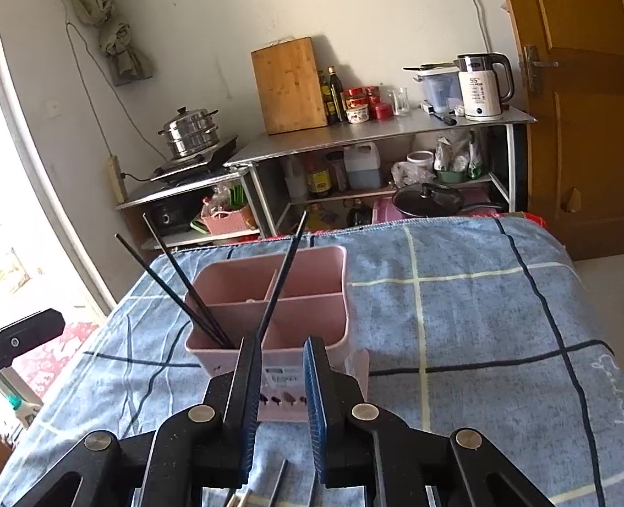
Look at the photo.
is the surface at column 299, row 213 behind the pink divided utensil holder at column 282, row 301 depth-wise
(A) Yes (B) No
(A) Yes
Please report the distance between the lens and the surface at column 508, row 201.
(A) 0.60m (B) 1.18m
(B) 1.18m
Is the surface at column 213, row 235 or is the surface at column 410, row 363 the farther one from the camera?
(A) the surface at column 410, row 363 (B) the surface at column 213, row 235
(B) the surface at column 213, row 235
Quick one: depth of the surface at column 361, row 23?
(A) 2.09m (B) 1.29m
(B) 1.29m
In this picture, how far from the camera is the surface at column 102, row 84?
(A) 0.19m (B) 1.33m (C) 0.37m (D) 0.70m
(B) 1.33m
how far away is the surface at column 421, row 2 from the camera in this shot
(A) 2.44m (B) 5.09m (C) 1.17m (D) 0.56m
(C) 1.17m
